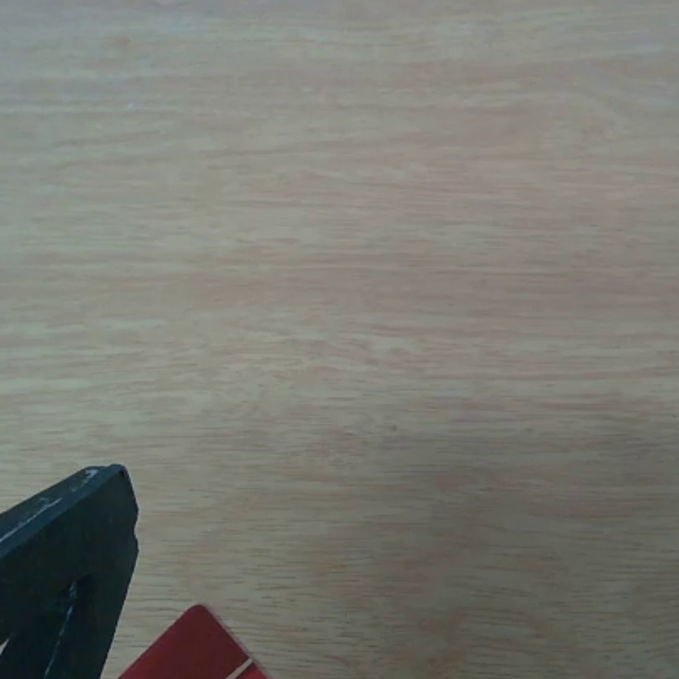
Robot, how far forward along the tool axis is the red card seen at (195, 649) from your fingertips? roughly 0.8 in
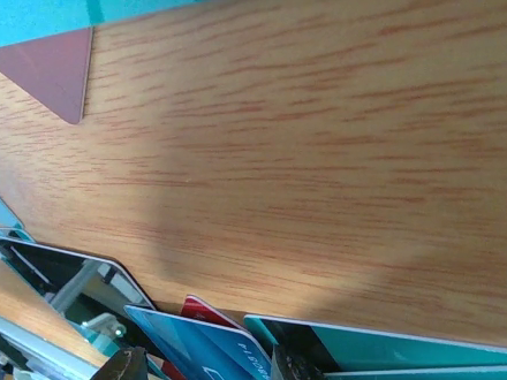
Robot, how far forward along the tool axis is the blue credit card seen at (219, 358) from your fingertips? roughly 0.6 in
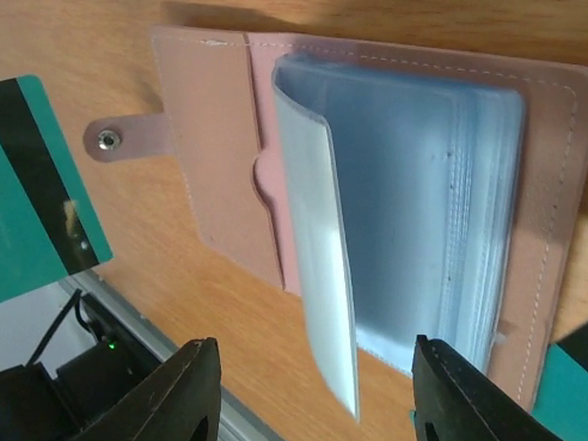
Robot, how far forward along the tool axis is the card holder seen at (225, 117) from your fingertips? roughly 3.7 in
